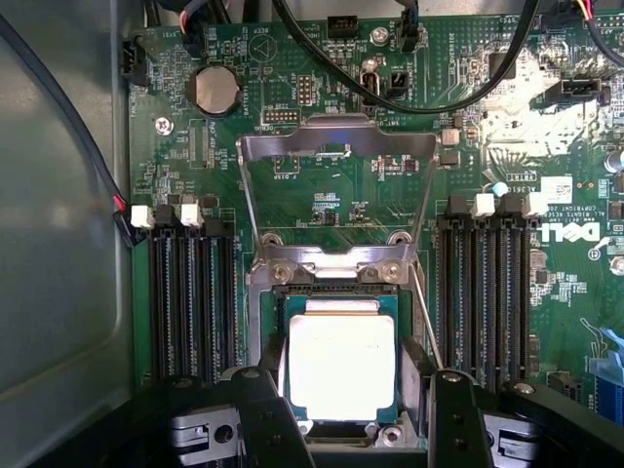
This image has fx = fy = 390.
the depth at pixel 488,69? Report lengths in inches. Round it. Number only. 6
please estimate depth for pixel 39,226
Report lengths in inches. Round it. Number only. 5
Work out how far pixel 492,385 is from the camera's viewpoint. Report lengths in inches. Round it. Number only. 6
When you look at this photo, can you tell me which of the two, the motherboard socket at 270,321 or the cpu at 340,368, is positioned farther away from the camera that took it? motherboard socket
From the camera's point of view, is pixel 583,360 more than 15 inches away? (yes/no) no
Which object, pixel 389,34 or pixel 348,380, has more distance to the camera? pixel 389,34
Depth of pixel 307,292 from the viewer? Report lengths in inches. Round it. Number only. 6
